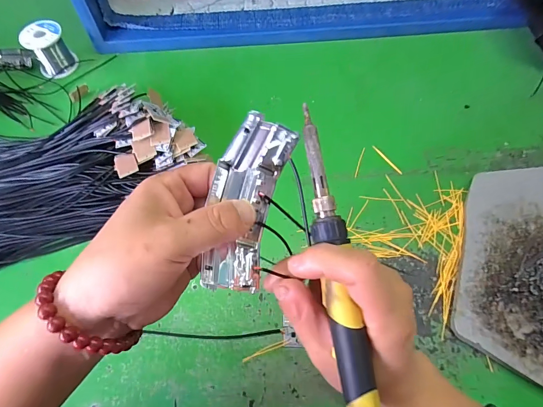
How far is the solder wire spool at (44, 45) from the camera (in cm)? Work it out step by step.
Edge pixels: (33, 22), (62, 77)
True span ≈ 10.1 cm
Span in pixels = √((62 − 33)² + (77 − 22)²) = 62 px
Focal length ≈ 340 px
Depth = focal length × true span / span in pixels = 340 × 10.1 / 62 = 55.4 cm
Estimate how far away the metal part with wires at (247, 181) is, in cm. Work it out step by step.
Edge pixels: (260, 113), (213, 288)
True span ≈ 10.5 cm
Span in pixels = √((260 − 213)² + (288 − 113)²) = 181 px
Depth = focal length × true span / span in pixels = 340 × 10.5 / 181 = 19.7 cm
